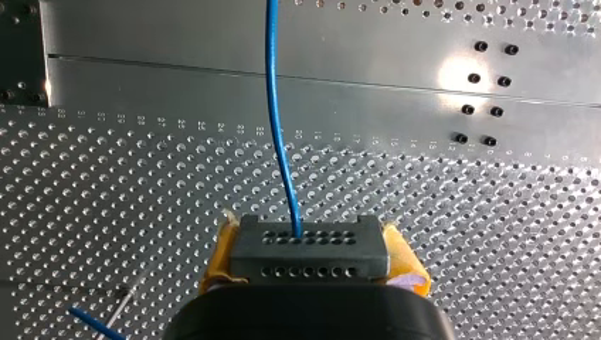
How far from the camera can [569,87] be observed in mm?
425

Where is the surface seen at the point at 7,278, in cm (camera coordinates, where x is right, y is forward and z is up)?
(-33.7, 48.9, -11.0)

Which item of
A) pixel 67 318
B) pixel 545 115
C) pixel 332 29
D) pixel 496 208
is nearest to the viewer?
pixel 332 29

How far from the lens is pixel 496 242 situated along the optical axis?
479 millimetres

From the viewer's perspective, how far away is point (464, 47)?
0.41 metres

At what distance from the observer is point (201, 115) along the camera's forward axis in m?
0.43

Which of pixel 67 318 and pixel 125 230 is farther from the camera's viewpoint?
pixel 67 318

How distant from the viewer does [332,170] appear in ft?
1.48

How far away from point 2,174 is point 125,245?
0.14 m

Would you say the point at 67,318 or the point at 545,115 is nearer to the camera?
the point at 545,115

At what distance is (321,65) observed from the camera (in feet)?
1.37

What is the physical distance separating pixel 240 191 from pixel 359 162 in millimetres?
131

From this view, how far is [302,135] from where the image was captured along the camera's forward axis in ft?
1.44

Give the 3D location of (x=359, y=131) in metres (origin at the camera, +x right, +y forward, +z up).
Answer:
(0.059, 0.438, 0.052)

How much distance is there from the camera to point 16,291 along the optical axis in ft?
1.62

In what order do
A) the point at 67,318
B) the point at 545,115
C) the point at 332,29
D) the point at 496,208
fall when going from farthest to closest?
the point at 67,318
the point at 496,208
the point at 545,115
the point at 332,29

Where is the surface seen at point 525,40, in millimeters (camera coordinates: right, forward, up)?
(213, 411, 136)

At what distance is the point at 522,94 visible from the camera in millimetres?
427

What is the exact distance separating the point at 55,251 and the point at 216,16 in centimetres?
31.3

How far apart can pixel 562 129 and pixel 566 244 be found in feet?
0.44

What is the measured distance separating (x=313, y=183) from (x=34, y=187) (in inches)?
11.67

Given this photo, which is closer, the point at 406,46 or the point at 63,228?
the point at 406,46

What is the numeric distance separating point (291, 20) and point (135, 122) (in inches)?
7.33
